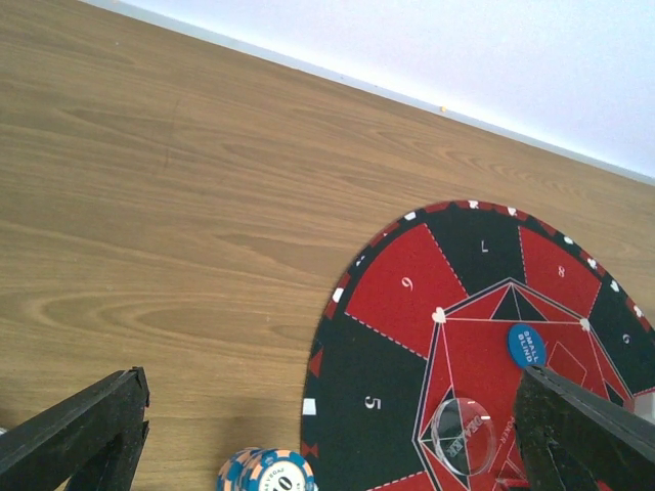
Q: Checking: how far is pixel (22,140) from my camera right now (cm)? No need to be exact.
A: Approximately 30 cm.
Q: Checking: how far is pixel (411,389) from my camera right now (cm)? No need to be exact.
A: Approximately 34 cm.
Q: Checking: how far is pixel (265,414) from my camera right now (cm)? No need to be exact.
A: Approximately 29 cm.
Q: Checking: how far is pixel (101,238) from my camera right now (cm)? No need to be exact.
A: Approximately 29 cm.
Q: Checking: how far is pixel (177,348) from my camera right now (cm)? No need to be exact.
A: Approximately 28 cm.
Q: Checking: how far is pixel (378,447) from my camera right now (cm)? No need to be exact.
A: Approximately 31 cm.
